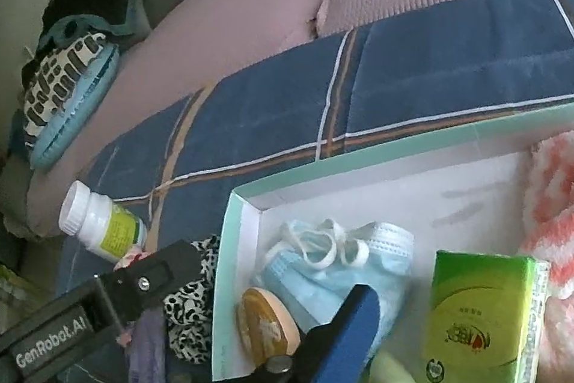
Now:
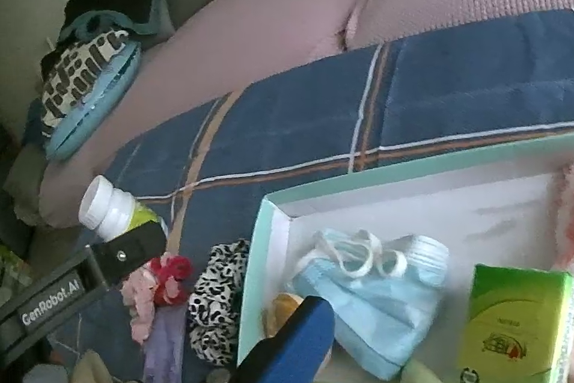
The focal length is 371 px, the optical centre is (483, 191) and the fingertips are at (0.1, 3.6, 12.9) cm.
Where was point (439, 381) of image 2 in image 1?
[406, 373]
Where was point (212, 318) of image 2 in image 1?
[187, 316]
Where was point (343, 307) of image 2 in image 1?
[309, 298]
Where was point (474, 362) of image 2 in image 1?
[438, 353]
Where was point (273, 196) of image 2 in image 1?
[241, 190]
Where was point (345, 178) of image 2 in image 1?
[310, 167]
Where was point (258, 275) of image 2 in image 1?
[229, 270]
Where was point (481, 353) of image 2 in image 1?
[444, 343]
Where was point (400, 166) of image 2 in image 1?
[364, 152]
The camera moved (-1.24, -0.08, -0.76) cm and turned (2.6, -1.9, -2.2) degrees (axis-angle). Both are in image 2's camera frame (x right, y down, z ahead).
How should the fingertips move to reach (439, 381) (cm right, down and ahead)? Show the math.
In image 1: (406, 373)
Lens distortion: too large to triangulate
Depth by eye ~ 15.7 cm
Right of the camera ~ -2.1 cm
Down from the camera ~ 8.9 cm
From the fingertips = (right, down, depth) - fingertips = (-2.1, 8.9, 15.7) - (0.1, 3.6, 12.9) = (-2.2, 5.3, 2.8) cm
Is that point where the fingertips would close? no
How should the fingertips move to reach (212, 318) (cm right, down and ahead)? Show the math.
In image 1: (187, 316)
Lens distortion: too large to triangulate
Depth by eye ~ 17.8 cm
Right of the camera ~ -17.2 cm
Down from the camera ~ 8.0 cm
From the fingertips = (right, down, depth) - fingertips = (-17.2, 8.0, 17.8) - (0.1, 3.6, 12.9) = (-17.3, 4.4, 4.9) cm
Is that point where the fingertips would close? no
